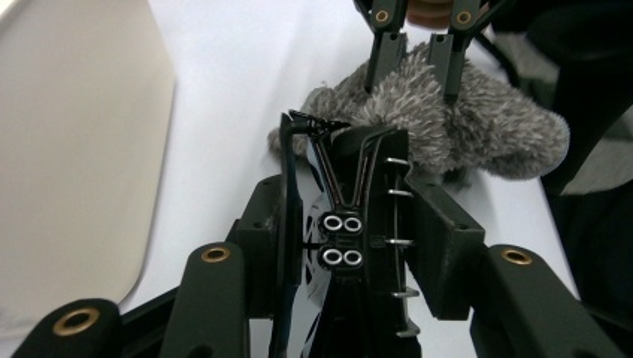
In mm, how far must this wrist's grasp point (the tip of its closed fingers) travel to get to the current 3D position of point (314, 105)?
50

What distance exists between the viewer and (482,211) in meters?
0.229

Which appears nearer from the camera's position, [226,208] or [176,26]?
[226,208]

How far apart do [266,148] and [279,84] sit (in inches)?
3.21

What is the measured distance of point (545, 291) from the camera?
2.18 inches

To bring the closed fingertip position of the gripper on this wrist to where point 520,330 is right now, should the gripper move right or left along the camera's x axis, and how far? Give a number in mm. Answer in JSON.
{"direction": "right", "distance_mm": 22}

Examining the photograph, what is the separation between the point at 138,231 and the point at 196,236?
0.119ft

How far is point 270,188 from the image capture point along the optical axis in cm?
9.0

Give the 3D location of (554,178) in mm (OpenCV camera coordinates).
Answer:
(348, -2, 470)

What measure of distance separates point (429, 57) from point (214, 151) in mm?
192

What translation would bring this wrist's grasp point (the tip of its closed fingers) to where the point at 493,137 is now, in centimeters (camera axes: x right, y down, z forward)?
(6.7, -2.5, 2.7)

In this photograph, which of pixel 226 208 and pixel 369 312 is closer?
pixel 369 312

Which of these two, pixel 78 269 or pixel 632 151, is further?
pixel 632 151

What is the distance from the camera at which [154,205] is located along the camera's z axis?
238 millimetres

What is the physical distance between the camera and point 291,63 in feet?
1.095

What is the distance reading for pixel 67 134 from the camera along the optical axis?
0.142m

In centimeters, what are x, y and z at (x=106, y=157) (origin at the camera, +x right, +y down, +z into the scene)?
(-11.2, -1.2, 17.2)

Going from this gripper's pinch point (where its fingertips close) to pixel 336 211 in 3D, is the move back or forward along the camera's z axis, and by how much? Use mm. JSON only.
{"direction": "back", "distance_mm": 35}

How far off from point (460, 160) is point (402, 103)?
5.3 centimetres

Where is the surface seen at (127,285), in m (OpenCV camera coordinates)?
(-0.111, 0.062, 0.189)

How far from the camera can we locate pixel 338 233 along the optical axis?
0.076m

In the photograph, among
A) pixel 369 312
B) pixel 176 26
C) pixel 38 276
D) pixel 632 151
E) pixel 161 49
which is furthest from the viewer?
pixel 632 151

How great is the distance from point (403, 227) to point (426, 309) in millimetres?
131

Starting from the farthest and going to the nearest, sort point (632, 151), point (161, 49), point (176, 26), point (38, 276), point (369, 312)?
1. point (632, 151)
2. point (176, 26)
3. point (161, 49)
4. point (38, 276)
5. point (369, 312)

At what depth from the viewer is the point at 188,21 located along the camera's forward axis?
1.264ft

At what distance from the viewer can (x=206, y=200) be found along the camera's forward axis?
0.239m

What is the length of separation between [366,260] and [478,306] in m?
0.025
